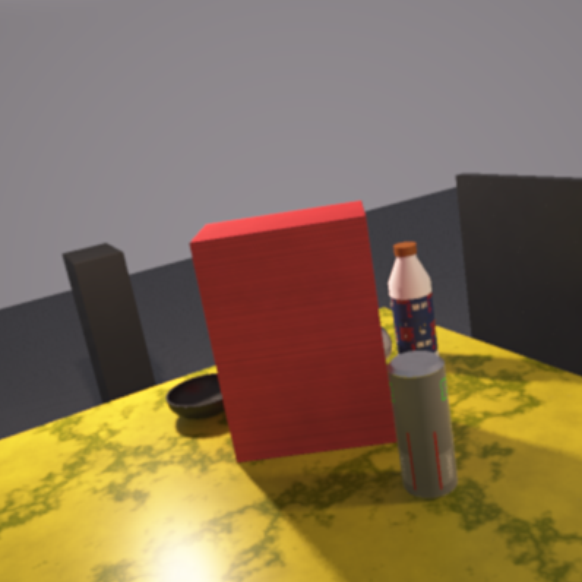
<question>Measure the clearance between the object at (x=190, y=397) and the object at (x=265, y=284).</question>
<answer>about 25 mm</answer>
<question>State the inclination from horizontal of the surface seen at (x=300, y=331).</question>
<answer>about 90°</answer>
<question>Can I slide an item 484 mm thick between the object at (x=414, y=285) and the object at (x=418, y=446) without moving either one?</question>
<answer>no</answer>
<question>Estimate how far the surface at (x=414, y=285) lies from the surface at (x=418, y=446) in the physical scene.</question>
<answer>about 312 mm</answer>
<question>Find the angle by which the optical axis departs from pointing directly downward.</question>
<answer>about 74°</answer>
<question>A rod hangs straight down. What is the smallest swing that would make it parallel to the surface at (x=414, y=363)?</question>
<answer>about 89°</answer>
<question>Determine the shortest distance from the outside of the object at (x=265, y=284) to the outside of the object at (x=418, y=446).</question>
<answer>about 65 mm</answer>
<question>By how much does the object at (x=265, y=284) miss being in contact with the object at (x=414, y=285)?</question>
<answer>about 105 mm</answer>
